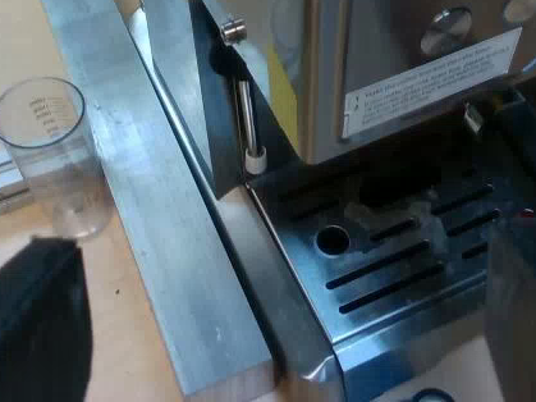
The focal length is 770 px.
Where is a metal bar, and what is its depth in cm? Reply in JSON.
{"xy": [215, 345], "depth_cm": 42.1}
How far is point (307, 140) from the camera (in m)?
0.27
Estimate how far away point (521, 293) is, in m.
0.10
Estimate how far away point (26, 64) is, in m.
0.62
